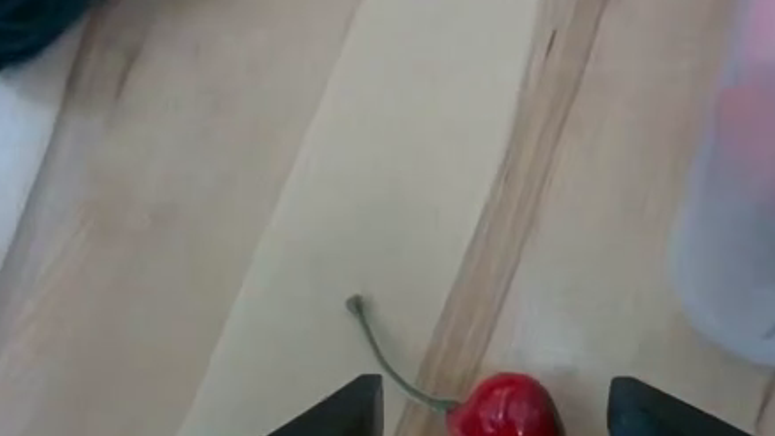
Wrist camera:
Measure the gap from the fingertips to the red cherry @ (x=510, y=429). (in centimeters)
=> 1 centimetre
